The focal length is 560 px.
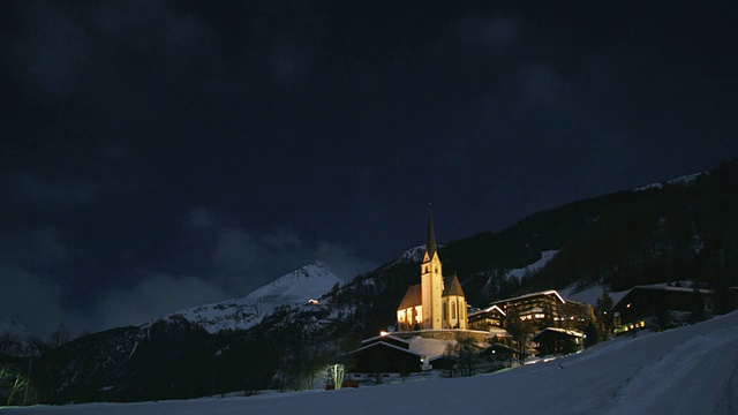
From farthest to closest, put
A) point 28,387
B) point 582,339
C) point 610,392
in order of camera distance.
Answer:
point 582,339, point 28,387, point 610,392

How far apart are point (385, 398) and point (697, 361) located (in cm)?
1120

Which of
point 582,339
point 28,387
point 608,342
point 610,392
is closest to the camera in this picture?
point 610,392

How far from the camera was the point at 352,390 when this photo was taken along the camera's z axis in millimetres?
26344

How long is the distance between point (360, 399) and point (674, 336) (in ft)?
64.4

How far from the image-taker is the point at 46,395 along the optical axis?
75875 mm

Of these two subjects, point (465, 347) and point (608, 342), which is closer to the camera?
point (608, 342)

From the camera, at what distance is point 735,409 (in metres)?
10.9

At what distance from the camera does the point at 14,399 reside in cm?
6134

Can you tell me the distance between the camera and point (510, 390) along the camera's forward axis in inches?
776

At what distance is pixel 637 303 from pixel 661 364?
6425 cm

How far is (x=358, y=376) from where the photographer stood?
242 feet

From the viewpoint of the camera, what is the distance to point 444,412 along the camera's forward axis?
52.1 ft

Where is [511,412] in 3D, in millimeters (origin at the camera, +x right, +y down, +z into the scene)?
(3710, 5333, 14539)

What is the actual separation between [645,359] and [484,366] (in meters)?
43.1

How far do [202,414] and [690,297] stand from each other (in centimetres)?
7170

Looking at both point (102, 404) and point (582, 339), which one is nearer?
point (102, 404)

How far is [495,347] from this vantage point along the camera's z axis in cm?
7269

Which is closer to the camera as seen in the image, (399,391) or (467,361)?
(399,391)

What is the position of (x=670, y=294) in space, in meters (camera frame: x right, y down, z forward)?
(39.68, 11.46, 73.44)

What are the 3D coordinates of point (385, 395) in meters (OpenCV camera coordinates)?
(0.64, 7.17, 21.22)

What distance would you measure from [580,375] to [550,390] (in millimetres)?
3895

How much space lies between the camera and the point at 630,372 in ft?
61.9
